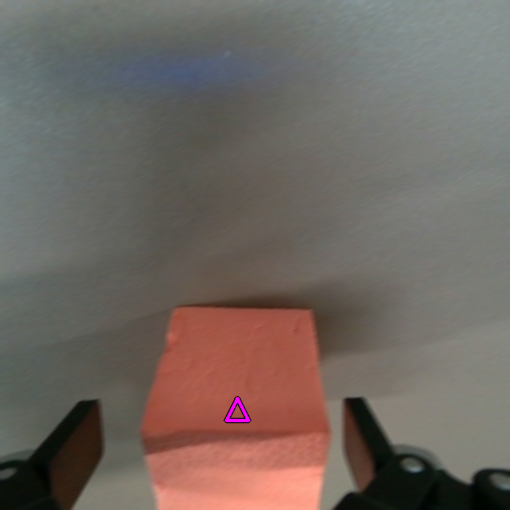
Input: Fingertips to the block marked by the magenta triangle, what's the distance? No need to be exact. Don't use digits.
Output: Four centimetres.
